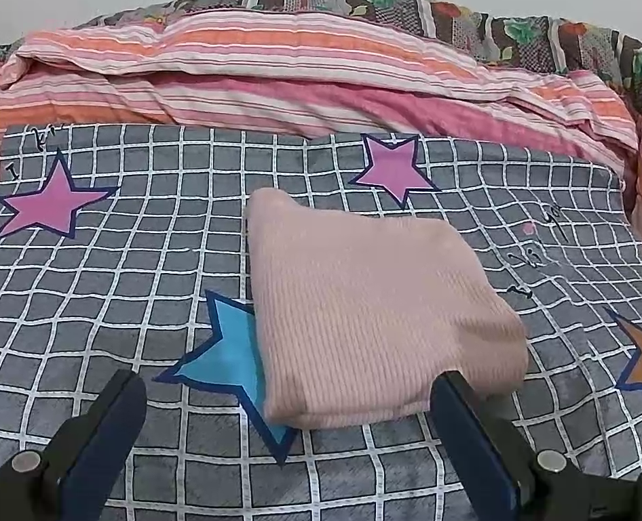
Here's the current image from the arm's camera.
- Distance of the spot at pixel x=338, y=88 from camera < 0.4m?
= No.
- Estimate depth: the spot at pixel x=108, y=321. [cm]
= 32.1
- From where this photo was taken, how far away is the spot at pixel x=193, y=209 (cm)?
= 49.2
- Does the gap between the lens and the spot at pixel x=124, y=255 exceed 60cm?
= No.
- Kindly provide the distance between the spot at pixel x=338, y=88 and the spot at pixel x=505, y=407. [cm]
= 45.0
